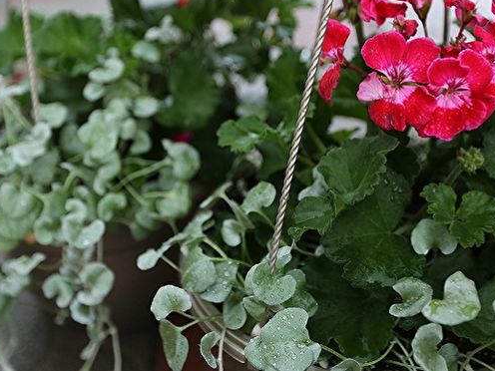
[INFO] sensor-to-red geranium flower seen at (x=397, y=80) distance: 24.7 inches
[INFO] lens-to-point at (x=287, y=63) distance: 31.8 inches
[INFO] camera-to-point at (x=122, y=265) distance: 33.0 inches
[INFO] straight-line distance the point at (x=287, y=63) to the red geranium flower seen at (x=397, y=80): 7.5 inches
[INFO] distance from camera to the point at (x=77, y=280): 30.7 inches
